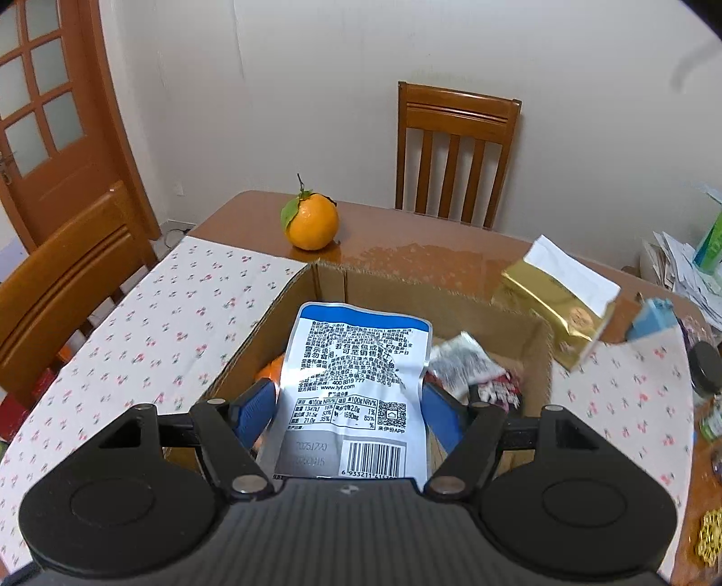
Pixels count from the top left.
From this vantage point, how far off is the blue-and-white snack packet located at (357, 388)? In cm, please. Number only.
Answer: 13.9
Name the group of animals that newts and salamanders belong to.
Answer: amphibians
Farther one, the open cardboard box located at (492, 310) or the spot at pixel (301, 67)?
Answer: spot at pixel (301, 67)
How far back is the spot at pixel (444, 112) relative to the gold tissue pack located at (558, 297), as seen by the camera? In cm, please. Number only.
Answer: 55.9
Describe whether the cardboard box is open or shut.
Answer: The cardboard box is open.
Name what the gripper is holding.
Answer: a white and blue packet with printed text
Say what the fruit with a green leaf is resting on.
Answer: the brown table
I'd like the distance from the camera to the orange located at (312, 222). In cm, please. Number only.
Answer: 44.0
